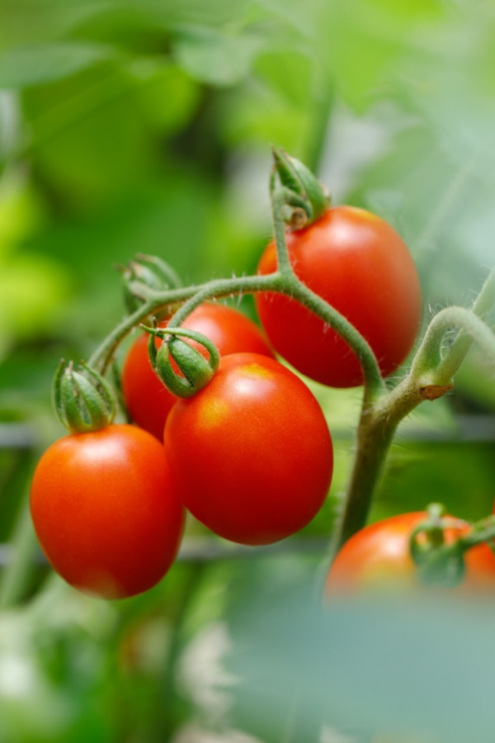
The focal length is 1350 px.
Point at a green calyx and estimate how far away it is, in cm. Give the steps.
Pixel: (437, 551)
Edges: (430, 504), (445, 586)
Apparent size = √((445 − 430)² + (586 − 504)²) = 83 px
True size ≈ 1.3 cm
Distance from the camera = focal length × true size / apparent size = 1350 × 1.3 / 83 = 21.1 cm
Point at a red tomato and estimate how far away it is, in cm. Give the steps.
Pixel: (251, 451)
Edges: (239, 353), (262, 543)
Apparent size = √((262 − 239)² + (543 − 353)²) = 191 px
True size ≈ 3.3 cm
Distance from the camera = focal length × true size / apparent size = 1350 × 3.3 / 191 = 23.3 cm
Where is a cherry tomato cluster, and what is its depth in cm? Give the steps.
Pixel: (228, 422)
Edges: (63, 577), (407, 250)
Apparent size = √((407 − 63)² + (577 − 250)²) = 475 px
True size ≈ 8.6 cm
Distance from the camera = focal length × true size / apparent size = 1350 × 8.6 / 475 = 24.4 cm
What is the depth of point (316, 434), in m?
0.239
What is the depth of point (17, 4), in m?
0.233
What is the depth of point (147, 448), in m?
0.249
